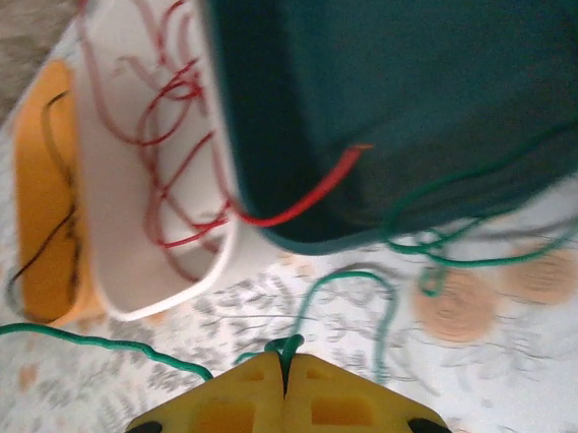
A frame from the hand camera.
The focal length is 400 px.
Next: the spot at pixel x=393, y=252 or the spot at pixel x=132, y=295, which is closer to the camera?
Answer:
the spot at pixel x=393, y=252
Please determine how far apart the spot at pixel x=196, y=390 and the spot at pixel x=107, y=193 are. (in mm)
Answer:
285 mm
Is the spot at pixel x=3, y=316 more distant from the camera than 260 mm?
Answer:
yes
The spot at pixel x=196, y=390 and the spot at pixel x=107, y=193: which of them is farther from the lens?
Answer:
the spot at pixel x=107, y=193
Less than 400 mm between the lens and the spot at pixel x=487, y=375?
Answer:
yes
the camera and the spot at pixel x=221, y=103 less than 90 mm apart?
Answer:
no
